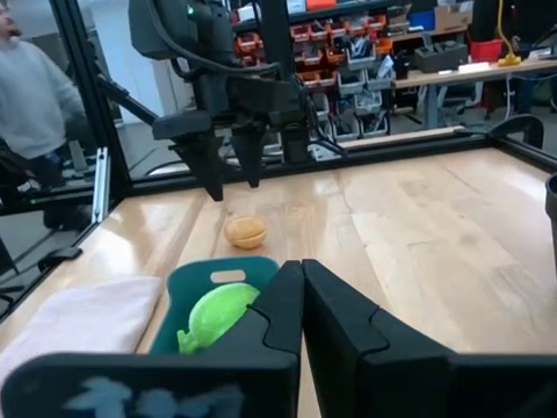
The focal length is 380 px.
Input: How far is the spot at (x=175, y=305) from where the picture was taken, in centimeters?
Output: Approx. 33.2cm
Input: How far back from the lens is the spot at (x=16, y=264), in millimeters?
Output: Approx. 2453mm
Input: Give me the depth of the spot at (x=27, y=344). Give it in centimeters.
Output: Approx. 34.8cm
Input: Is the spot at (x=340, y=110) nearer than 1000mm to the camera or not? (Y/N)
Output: N
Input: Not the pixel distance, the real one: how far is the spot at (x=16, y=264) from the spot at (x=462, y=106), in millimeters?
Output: Approx. 3846mm
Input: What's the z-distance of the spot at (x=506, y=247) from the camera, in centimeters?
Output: Approx. 41.1cm
